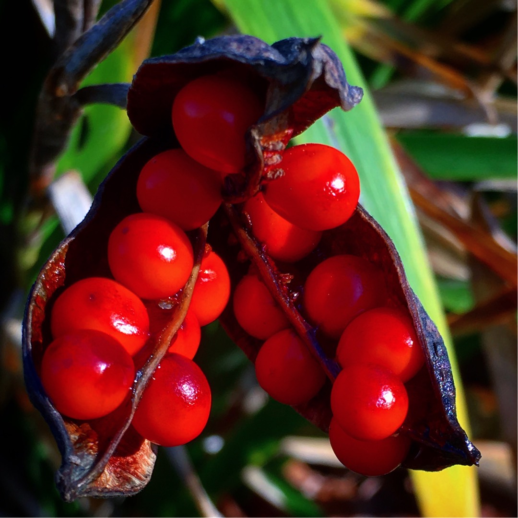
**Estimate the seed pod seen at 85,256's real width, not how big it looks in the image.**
around 4.7 cm

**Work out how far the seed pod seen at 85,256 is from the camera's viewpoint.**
around 9.2 cm

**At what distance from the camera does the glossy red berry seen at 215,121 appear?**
around 8.1 cm

